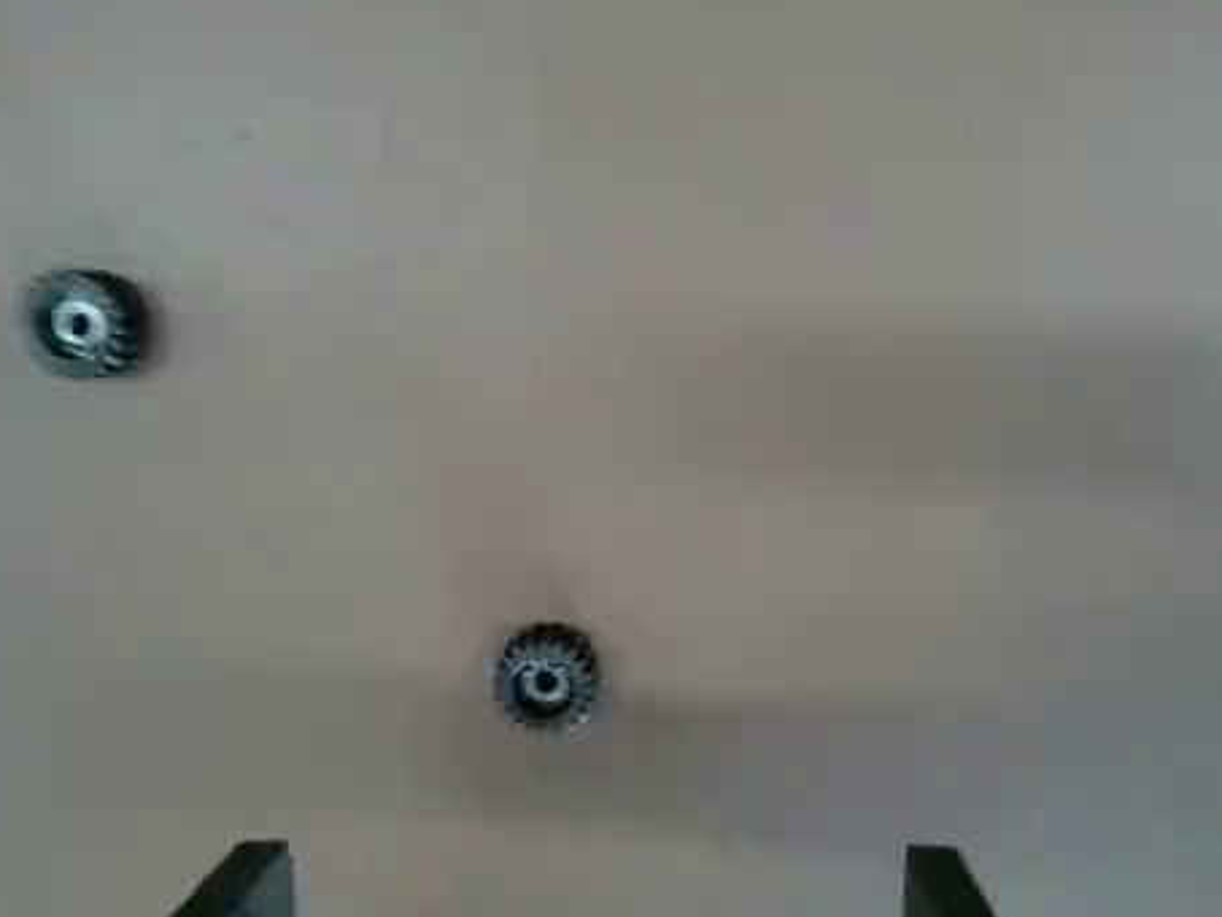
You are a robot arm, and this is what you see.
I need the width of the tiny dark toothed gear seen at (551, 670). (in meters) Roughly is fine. 0.02 m wide.
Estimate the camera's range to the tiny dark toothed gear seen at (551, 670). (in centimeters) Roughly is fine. Approximately 22 cm.
